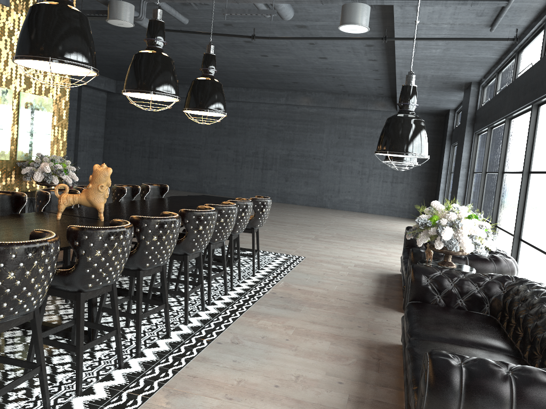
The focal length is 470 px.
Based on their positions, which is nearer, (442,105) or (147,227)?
(147,227)

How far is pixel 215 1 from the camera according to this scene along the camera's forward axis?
665cm

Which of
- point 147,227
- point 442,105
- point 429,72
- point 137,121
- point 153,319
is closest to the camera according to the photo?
point 147,227

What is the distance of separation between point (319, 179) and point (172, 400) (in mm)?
15358

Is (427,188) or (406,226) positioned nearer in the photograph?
(406,226)

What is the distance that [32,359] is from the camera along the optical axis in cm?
316

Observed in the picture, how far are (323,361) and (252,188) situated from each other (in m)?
15.1

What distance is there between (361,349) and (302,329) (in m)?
0.64

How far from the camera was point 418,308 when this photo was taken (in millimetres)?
4058

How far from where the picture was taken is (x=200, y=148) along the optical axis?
1929 cm

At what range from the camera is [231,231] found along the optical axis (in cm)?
575

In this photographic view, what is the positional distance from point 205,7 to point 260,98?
959cm

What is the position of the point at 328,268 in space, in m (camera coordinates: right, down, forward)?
(0.88, 1.10, 7.51)

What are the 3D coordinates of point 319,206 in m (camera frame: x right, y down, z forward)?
(1.79, 0.26, 18.16)

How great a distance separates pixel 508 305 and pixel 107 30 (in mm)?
10748

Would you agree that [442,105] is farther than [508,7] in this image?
Yes

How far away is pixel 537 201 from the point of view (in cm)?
561

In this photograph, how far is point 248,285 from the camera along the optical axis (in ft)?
19.8

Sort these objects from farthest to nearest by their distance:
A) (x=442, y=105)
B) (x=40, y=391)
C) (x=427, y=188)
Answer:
(x=427, y=188) > (x=442, y=105) > (x=40, y=391)

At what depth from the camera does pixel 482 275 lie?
4.23 meters

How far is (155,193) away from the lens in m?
7.20

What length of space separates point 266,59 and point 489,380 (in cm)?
1175

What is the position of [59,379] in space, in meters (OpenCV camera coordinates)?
(-1.45, 1.22, 3.20)
